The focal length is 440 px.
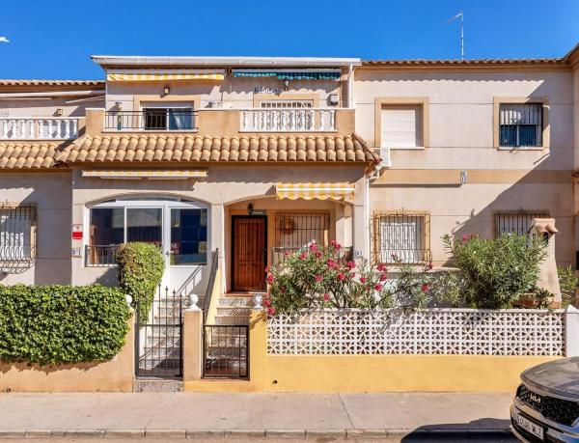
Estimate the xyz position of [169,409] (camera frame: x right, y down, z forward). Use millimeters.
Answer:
(-1885, 2953, 6891)

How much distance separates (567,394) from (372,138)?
1014 centimetres

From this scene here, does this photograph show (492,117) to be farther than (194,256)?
Yes

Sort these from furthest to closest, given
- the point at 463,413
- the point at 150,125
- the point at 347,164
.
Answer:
the point at 150,125
the point at 347,164
the point at 463,413

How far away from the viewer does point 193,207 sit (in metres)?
11.4

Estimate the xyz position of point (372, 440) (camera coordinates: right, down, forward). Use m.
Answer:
(1.16, 3.04, 6.10)

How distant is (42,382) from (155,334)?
90.9 inches

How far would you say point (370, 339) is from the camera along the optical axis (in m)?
7.77

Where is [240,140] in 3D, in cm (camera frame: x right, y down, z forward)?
(-129, -215, 1162)

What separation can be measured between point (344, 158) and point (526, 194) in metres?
6.52

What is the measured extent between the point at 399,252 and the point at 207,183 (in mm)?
6171

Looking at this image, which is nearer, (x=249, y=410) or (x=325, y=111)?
(x=249, y=410)

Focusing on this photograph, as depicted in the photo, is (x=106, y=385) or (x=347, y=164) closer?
(x=106, y=385)

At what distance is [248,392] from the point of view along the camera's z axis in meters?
7.64

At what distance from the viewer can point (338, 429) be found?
6234 mm

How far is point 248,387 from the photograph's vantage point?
7.66 m

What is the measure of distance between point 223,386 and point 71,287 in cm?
320

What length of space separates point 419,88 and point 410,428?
1058 cm

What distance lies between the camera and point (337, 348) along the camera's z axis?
780 cm

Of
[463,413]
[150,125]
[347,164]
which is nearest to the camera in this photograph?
[463,413]

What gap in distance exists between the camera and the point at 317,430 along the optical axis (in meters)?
6.22

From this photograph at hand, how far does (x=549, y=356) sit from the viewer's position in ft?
25.2

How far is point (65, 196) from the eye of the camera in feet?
39.9
